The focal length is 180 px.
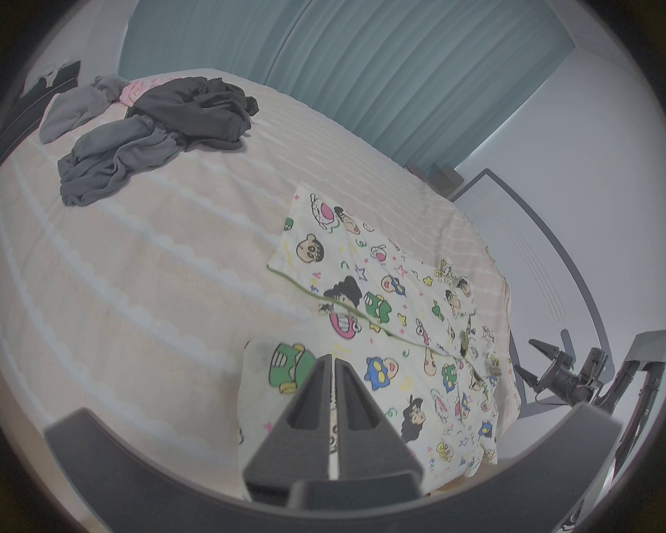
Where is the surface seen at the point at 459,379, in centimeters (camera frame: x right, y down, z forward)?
(25.0, 22.2, 27.0)

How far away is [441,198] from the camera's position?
0.831 meters

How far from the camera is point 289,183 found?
316 mm

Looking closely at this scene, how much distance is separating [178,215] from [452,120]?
5.990 ft

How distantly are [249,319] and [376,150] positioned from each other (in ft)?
3.882

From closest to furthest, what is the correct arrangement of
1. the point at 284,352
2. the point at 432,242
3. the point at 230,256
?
the point at 284,352, the point at 230,256, the point at 432,242

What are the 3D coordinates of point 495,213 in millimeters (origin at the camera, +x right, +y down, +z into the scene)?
(1036, -341, 873)

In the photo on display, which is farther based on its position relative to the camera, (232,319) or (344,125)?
(344,125)

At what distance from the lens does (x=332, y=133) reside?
704 millimetres

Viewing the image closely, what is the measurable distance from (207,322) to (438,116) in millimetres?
1798

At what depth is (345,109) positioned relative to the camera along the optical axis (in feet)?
3.518

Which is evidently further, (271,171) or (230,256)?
(271,171)

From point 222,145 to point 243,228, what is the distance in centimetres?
20.3

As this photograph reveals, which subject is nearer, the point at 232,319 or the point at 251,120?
the point at 232,319

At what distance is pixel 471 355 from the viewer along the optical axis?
34.1cm

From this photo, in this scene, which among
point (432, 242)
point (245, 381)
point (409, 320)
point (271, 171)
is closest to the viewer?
point (245, 381)

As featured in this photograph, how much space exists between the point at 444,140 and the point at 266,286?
5.914 feet

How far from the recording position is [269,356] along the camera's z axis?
0.134m

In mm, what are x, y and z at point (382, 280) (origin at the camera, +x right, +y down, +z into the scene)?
(83, 23, 291)

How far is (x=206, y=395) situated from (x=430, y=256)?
554 millimetres

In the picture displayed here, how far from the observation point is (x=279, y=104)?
625 millimetres

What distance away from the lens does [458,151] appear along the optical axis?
1243 millimetres

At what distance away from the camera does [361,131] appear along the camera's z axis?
1.208 metres
